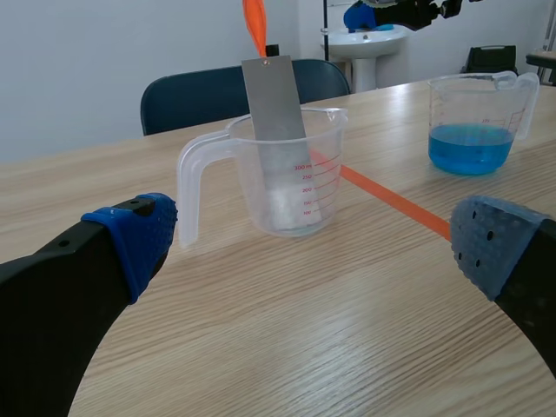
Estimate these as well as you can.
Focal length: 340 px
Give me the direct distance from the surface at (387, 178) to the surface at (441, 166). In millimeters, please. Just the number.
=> 59
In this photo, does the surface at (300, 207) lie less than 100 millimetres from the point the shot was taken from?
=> No.
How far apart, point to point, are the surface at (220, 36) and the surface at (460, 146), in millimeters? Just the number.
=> 1449
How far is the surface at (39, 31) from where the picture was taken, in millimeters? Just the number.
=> 1186
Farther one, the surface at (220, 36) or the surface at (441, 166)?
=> surface at (220, 36)
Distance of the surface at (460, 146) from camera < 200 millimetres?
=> No.
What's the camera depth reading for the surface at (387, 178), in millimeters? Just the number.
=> 360
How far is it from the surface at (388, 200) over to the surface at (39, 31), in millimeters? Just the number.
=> 1429
